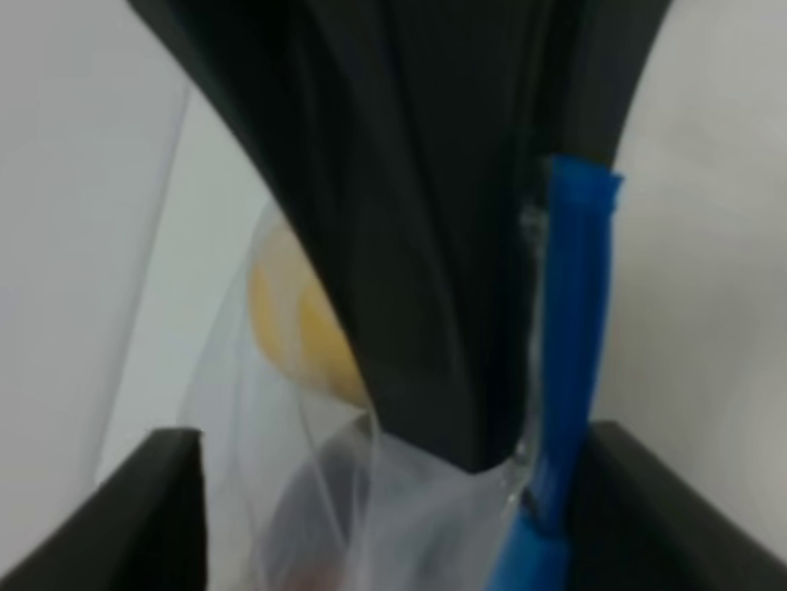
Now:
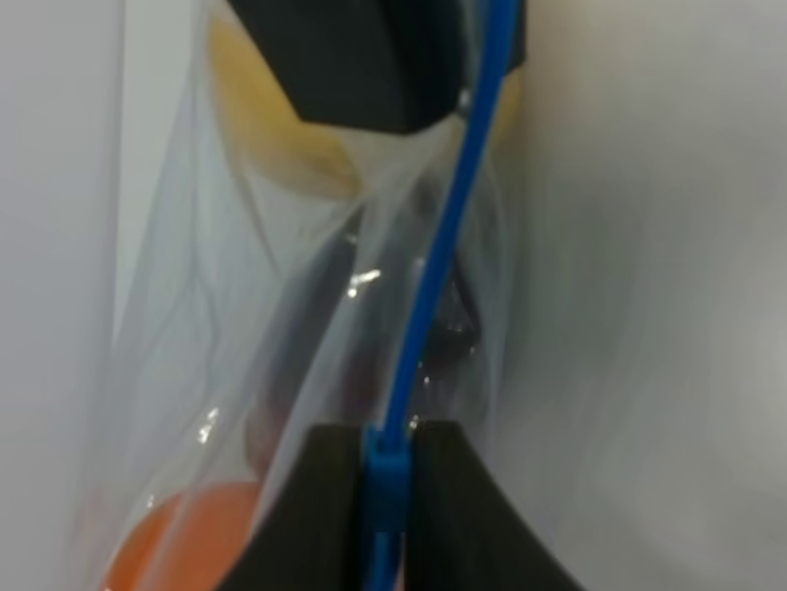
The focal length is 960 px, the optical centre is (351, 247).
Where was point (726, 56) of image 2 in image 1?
[682, 343]
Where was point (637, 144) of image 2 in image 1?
[602, 402]
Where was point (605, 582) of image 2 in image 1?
out of view
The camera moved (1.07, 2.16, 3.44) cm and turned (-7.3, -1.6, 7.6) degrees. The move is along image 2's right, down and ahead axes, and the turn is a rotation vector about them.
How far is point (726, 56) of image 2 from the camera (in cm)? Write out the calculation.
In image 1: (682, 343)
Lens distortion: small
Corrected for the turn = (682, 343) rotated by (7.3, 1.6, -7.6) degrees = (713, 174)
Parallax in y = 174 - 56 = 118 px
Pixels from centre = 174 - 247 = -73 px
Depth = (focal length * move down - pixels from centre * move ahead) / parallax = (960 * 2.16 - (-73) * 3.44) / 118 = (2073.6 - (-251.12)) / 118 = 2324.72 / 118 = 19.7 cm
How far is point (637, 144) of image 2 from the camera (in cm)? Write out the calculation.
In image 1: (602, 402)
Lens distortion: small
Corrected for the turn = (602, 402) rotated by (7.3, 1.6, -7.6) degrees = (638, 243)
Parallax in y = 243 - 144 = 99 px
Pixels from centre = 243 - 247 = -4 px
Depth = (focal length * move down - pixels from centre * move ahead) / parallax = (960 * 2.16 - (-4) * 3.44) / 99 = (2073.6 - (-13.76)) / 99 = 2087.36 / 99 = 21.1 cm
